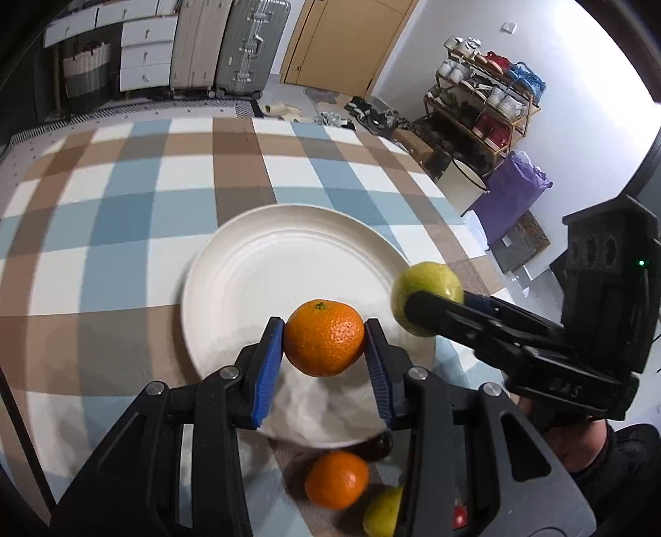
is the orange @ (324, 332) over 20 millimetres wide
Answer yes or no.
Answer:
Yes
Which of the orange @ (324, 332) or the shoe rack is the shorter distance from the camera? Reply in plain English.
Answer:
In the comparison between the orange @ (324, 332) and the shoe rack, the closer to the camera is the orange.
Say how far the plate @ (276, 258) is from the shoe rack @ (519, 125). Answer in millimetres. A rough figure will do. Reply in plain English.
Answer:
As the crow flies, the plate @ (276, 258) to the shoe rack @ (519, 125) is 1579 millimetres.
